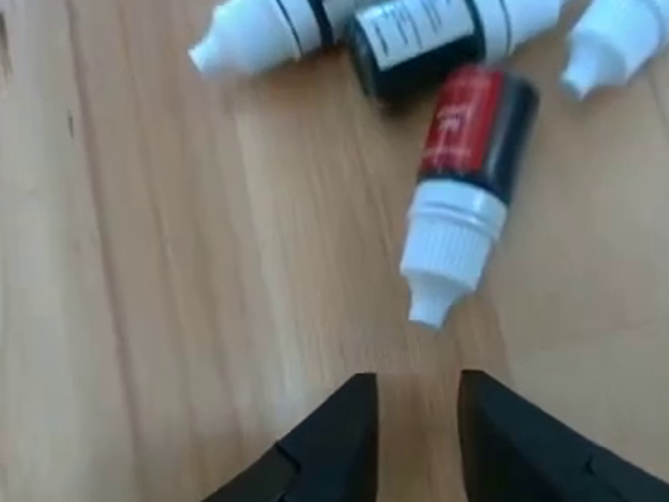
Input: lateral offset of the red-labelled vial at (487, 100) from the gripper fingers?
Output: 1.1 centimeters to the right
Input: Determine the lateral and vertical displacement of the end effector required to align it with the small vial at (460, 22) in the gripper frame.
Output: 0.7 centimeters to the right, 6.6 centimeters up
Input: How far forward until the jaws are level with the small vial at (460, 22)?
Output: 2.5 centimeters
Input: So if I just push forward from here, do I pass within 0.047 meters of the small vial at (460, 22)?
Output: No
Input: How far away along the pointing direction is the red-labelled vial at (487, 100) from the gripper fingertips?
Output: 1.6 centimeters
